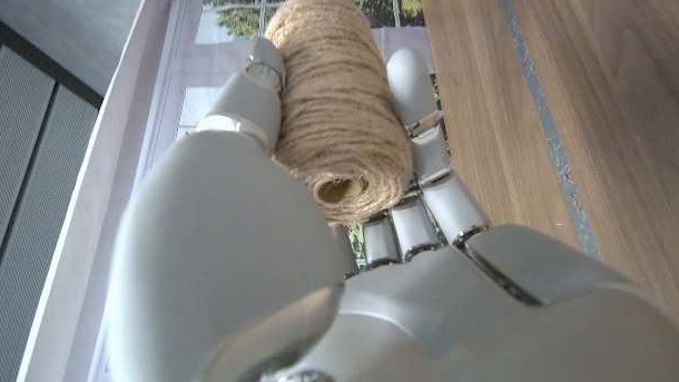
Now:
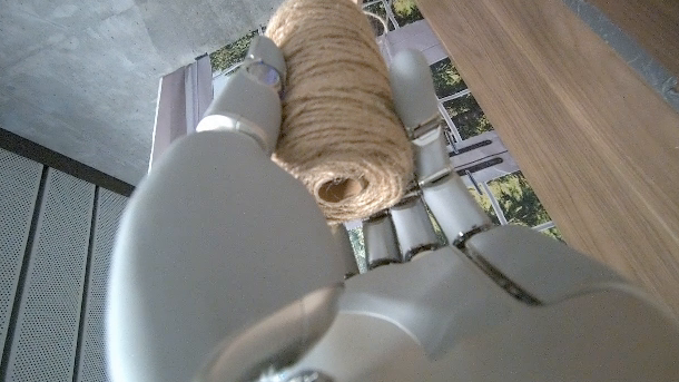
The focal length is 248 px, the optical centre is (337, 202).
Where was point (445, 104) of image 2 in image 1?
hidden
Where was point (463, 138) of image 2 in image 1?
hidden
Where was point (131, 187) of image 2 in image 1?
[99, 98]
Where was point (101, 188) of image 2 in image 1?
[62, 87]
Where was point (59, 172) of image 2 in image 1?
[14, 53]
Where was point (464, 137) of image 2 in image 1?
hidden
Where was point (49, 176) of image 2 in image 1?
[0, 56]
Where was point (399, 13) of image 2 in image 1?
[404, 12]
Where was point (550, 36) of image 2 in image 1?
[506, 90]
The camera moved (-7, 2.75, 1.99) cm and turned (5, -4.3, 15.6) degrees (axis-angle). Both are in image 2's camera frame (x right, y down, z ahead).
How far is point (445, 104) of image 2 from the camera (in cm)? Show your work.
Same point in image 1: hidden, so can't triangulate
Depth ≈ 61.0 cm
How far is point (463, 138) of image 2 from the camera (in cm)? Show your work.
Same point in image 1: hidden, so can't triangulate
Depth ≈ 56.8 cm
